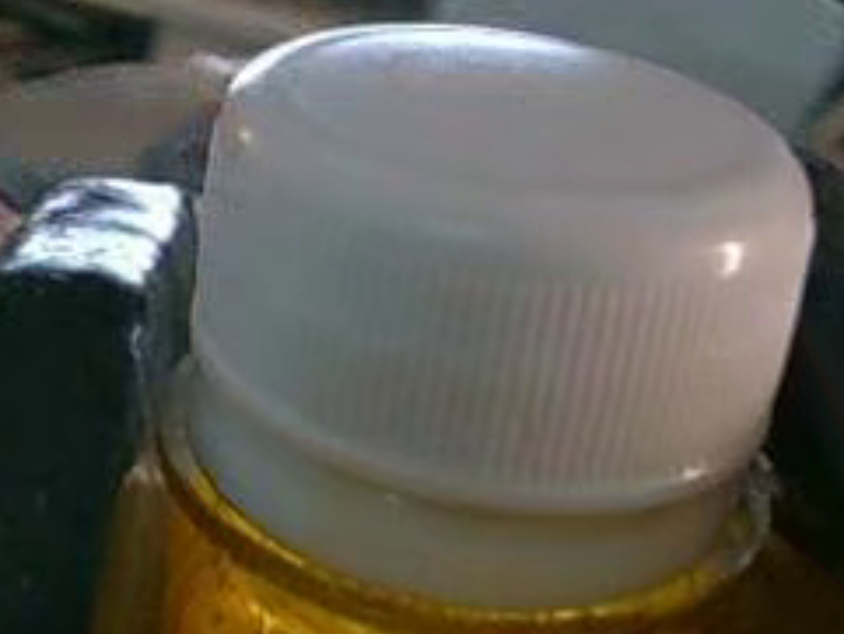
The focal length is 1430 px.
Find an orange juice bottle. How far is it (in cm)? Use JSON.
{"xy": [506, 260], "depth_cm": 6.0}
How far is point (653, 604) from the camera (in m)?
0.066
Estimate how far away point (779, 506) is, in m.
0.070
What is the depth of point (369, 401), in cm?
6.2
